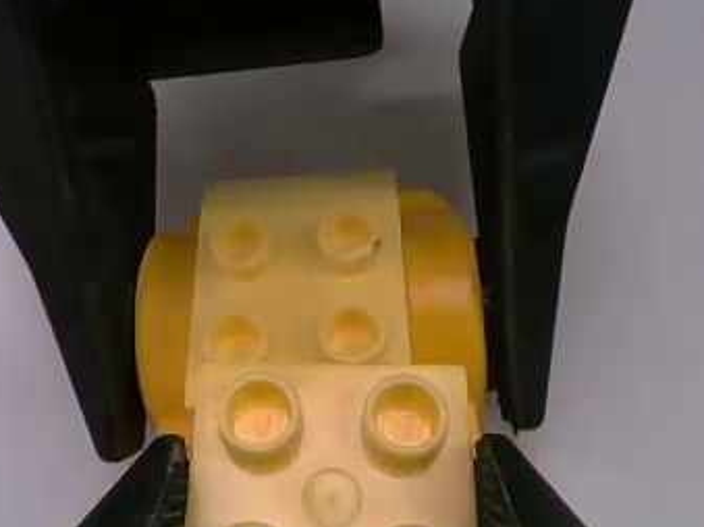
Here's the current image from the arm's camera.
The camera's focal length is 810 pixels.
**Tell me which of the point at 71,71 and the yellow four-stud brick near 333,498 sits nearer to the lens.
[a] the yellow four-stud brick near 333,498
[b] the point at 71,71**
a

**Measure the straight-line distance from the point at 156,335 to the yellow four-stud brick near 333,498.
[a] 2.4 cm
[b] 9.4 cm
[c] 4.8 cm**
c

**Need depth of the point at 376,281 from the camera.
[a] 12.0 cm
[b] 25.1 cm**
a

**How far away does the point at 520,156 sit from the point where this was shot?
[a] 11.6 cm
[b] 50.7 cm
[c] 24.3 cm**
a

**Along the viewing direction, how far away is the point at 366,272?
[a] 35.2 cm
[b] 60.1 cm
[c] 12.1 cm
[d] 20.7 cm**
c

**Give the depth of the point at 545,364 relative to the camera.
[a] 2.7 cm
[b] 5.9 cm
[c] 12.9 cm
[d] 28.0 cm**
c

**Quick one: depth of the point at 131,355?
[a] 9.6 cm
[b] 13.6 cm**
b

